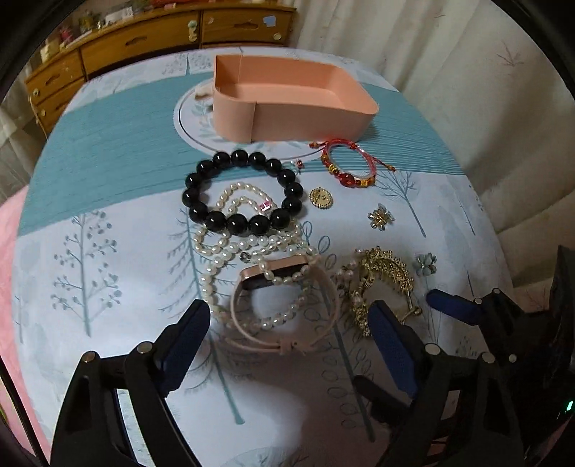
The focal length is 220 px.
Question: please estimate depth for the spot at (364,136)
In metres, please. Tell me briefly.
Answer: About 0.24 m.

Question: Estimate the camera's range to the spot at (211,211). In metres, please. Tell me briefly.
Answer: Roughly 0.16 m from the viewpoint.

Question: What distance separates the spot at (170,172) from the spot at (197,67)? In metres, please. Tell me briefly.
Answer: Best guess: 0.24 m.

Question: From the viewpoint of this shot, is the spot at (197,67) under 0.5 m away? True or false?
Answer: True.

